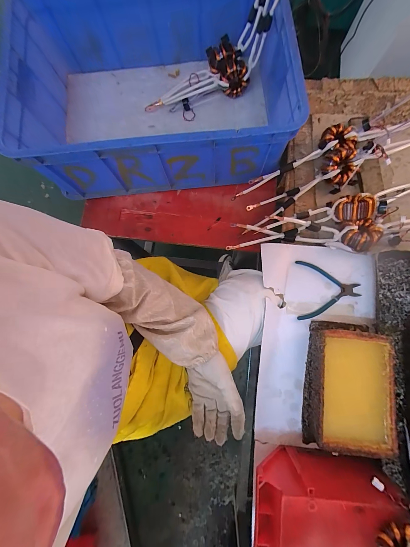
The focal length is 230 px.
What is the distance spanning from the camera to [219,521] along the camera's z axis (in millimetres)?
1141

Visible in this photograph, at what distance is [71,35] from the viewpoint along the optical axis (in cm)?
56.6

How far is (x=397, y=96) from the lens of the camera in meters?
0.572

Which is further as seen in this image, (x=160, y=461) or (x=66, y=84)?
(x=160, y=461)

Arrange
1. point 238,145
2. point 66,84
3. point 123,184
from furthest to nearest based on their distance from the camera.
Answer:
point 66,84 → point 123,184 → point 238,145

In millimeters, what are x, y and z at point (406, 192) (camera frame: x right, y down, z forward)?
(477, -191, 521)

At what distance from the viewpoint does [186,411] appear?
46.3cm

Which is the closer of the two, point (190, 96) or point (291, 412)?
point (291, 412)

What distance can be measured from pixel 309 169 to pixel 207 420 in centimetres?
60.3

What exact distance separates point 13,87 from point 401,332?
0.952 m

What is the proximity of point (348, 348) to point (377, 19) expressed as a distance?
1.461 metres

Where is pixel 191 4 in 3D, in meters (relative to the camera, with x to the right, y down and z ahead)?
(-0.030, -0.647, 0.527)

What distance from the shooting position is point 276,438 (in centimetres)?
46.7

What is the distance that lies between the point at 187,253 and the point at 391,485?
881 mm

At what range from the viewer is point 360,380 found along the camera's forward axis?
441 millimetres

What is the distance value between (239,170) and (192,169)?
0.117m

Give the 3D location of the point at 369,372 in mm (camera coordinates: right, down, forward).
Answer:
(312, 186, 433)

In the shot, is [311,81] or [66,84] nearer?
[311,81]

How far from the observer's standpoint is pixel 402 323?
47.7 cm

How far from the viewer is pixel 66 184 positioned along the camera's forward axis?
0.551 metres

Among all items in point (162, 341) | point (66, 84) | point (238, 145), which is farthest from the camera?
point (66, 84)

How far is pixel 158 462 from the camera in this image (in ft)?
3.938

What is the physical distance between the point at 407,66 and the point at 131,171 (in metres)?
1.371
